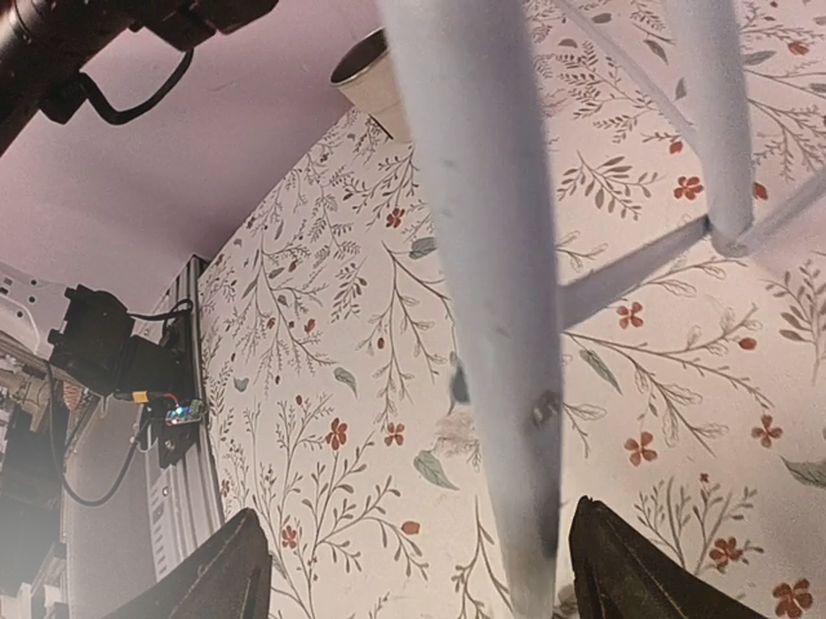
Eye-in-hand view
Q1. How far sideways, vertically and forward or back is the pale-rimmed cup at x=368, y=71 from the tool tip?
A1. Left 3.6cm, up 12.1cm and forward 28.7cm

